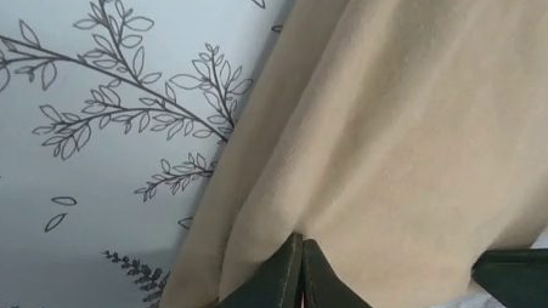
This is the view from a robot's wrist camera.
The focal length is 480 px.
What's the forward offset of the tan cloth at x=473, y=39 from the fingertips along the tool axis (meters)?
0.052 m forward.

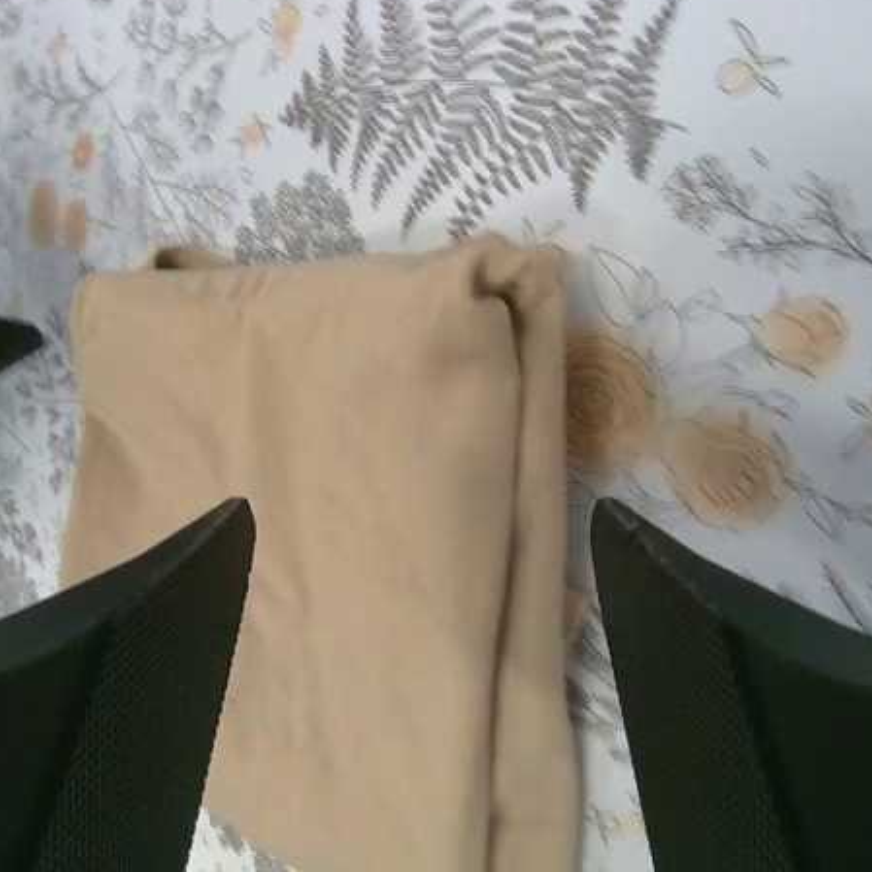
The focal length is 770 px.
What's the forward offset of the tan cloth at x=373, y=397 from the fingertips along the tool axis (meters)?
0.067 m forward.

